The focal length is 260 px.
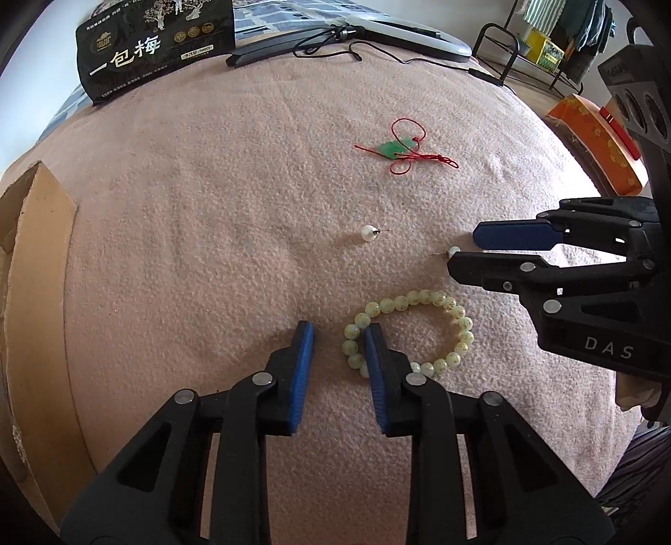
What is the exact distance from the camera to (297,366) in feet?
0.276

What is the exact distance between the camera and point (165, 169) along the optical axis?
0.155m

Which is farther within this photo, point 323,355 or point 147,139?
point 147,139

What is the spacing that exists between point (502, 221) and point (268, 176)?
151 millimetres

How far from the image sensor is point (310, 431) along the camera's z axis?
0.101 metres

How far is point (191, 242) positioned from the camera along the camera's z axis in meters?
0.133

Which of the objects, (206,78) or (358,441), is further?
(206,78)

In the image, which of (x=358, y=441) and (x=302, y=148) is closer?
(x=358, y=441)

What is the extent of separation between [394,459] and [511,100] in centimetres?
47.2

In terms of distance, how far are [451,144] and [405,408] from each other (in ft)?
0.686

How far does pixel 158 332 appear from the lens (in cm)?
11.1

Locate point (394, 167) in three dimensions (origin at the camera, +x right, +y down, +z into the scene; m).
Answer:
(0.041, -0.068, 0.170)

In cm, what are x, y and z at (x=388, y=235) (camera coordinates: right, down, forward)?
(3.0, -1.7, 14.7)

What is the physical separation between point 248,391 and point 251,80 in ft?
0.930

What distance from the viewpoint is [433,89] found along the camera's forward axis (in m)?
0.240

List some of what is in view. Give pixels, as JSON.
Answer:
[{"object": "black printed bag", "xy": [154, 42]}, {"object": "orange box", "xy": [595, 146]}, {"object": "ring light", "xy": [402, 31]}, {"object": "open cardboard box", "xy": [37, 268]}, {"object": "pale green bead bracelet", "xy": [424, 330]}]

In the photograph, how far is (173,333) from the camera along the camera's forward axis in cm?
11.2

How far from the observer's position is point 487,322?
13.0 cm
